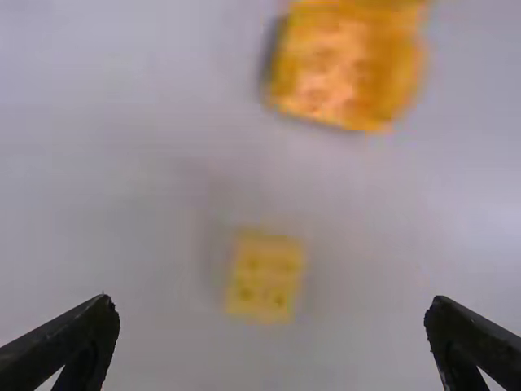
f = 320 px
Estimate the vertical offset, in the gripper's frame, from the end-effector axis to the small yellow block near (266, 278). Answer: Down by 1.2 inches.
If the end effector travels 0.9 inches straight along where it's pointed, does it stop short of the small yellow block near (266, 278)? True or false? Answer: True.
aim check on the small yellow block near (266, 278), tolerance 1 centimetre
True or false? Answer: False.
